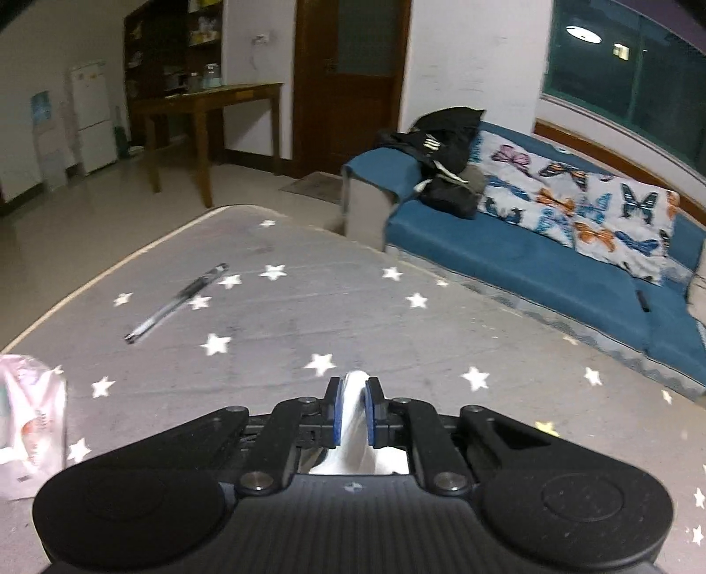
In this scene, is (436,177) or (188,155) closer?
(436,177)

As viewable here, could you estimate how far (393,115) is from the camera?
1.898 metres

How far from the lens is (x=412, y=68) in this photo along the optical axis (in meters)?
1.640

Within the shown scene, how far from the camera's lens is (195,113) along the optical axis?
1.682 meters

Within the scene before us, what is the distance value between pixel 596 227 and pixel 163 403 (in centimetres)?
178.2

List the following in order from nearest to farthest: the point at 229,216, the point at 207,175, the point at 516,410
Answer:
the point at 516,410, the point at 229,216, the point at 207,175

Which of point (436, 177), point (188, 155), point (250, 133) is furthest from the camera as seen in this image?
point (188, 155)

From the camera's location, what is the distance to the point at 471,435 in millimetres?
76

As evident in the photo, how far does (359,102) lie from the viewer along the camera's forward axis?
205.8cm

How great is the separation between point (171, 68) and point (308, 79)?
84.07 inches

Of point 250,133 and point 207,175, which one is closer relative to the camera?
point 207,175

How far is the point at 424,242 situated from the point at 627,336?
0.894m

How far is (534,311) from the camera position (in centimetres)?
108.6

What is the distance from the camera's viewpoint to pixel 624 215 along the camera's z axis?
118.4 cm

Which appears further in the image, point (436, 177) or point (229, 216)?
point (436, 177)

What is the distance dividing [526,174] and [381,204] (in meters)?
0.815

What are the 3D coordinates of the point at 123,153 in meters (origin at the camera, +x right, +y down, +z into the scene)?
(-3.205, -2.104, 3.332)

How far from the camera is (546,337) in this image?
1.105 feet

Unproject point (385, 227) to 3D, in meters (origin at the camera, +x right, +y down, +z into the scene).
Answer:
(0.127, -0.315, 1.303)

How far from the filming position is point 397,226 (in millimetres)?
1251

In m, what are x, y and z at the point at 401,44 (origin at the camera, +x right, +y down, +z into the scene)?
(0.299, -1.640, 1.558)

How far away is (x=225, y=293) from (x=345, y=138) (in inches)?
92.45

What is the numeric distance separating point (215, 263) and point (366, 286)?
7.74 inches
